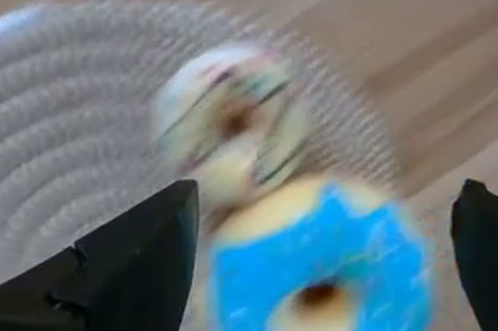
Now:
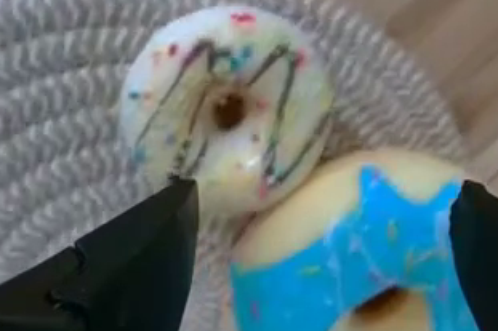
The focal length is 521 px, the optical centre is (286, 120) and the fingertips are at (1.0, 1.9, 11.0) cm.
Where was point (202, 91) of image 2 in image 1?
[220, 107]
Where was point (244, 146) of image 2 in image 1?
[242, 153]
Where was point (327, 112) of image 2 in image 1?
[304, 140]
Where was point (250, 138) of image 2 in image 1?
[248, 147]
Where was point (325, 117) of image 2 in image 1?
[302, 143]
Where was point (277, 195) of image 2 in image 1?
[258, 193]
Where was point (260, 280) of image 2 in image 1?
[230, 257]
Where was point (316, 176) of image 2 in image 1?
[286, 185]
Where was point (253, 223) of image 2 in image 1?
[233, 214]
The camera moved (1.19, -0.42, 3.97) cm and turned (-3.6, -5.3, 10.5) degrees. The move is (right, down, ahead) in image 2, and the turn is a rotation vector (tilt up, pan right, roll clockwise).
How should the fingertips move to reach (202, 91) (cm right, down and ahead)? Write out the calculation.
Same point in image 1: (220, 107)
Lens distortion: small
Corrected for the turn = (220, 107) rotated by (3.6, 5.3, -10.5) degrees = (264, 82)
Shift in x = 264 − 202 = 62 px
Pixels from centre = 264 − 286 = -22 px
Depth = (focal length × move right − pixels from centre × move ahead) / shift = (521 × 1.19 − (-22) × 3.97) / 62 = (619.99 − (-87.34)) / 62 = 707.33 / 62 = 11.4 cm
Right of the camera = (x − centre x) × depth / focal length = (202 − 286) × 11.4 / 521 = -1.8 cm
Down from the camera = (y − centre y) × depth / focal length = (91 − 120) × 11.4 / 521 = -0.6 cm
Offset = (right, down, depth) − fingertips = (-1.8, -0.6, 11.4) − (1.0, 1.9, 11.0) = (-2.8, -2.5, 0.4) cm
Would the fingertips close on that exact spot? no
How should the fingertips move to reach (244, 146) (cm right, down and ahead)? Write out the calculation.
Same point in image 1: (242, 153)
Lens distortion: small
Corrected for the turn = (242, 153) rotated by (3.6, 5.3, -10.5) degrees = (294, 123)
Shift in x = 294 − 244 = 50 px
Pixels from centre = 294 − 286 = 8 px
Depth = (focal length × move right − pixels from centre × move ahead) / shift = (521 × 1.19 − 8 × 3.97) / 50 = (619.99 − 31.76) / 50 = 588.23 / 50 = 11.8 cm
Right of the camera = (x − centre x) × depth / focal length = (244 − 286) × 11.8 / 521 = -1.0 cm
Down from the camera = (y − centre y) × depth / focal length = (146 − 120) × 11.8 / 521 = 0.6 cm
Offset = (right, down, depth) − fingertips = (-1.0, 0.6, 11.8) − (1.0, 1.9, 11.0) = (-2.0, -1.3, 0.8) cm
Would the fingertips close on that exact spot? maybe
